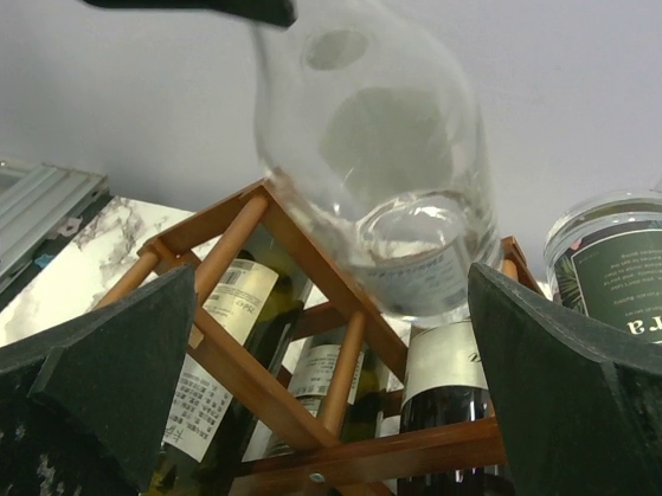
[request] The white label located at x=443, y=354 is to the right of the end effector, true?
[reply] yes
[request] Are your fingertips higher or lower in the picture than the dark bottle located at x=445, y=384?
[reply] higher
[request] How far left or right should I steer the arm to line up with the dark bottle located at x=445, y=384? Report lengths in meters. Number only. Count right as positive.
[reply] +0.061
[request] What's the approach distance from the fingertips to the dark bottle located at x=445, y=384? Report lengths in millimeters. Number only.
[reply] 14
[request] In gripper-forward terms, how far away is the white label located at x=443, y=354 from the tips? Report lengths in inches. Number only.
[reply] 1.3
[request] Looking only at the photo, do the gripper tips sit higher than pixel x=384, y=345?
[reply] yes
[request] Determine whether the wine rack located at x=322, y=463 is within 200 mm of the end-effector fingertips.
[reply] yes
